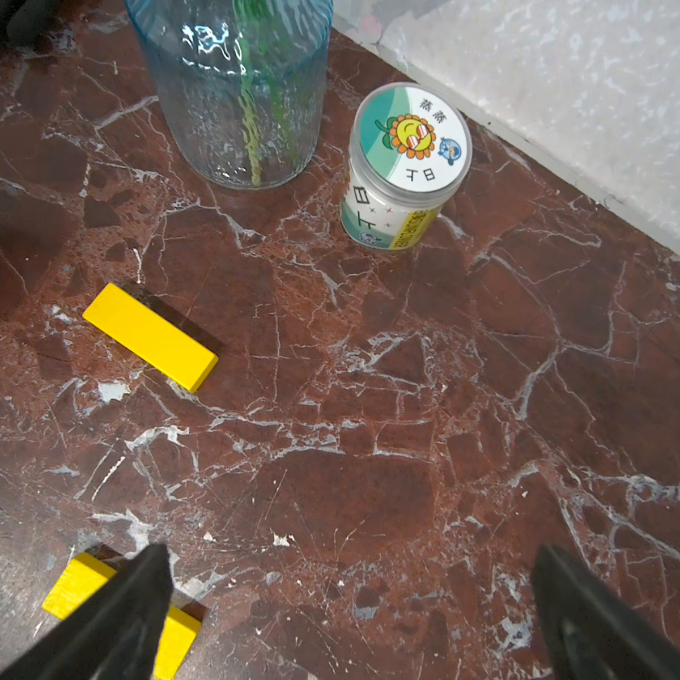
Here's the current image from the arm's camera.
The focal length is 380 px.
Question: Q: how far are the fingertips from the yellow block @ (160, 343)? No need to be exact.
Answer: ~0.23 m.

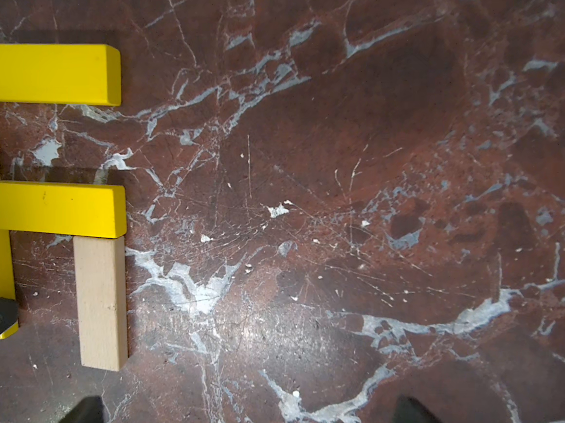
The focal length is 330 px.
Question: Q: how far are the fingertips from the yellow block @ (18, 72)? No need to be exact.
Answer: ~0.22 m.

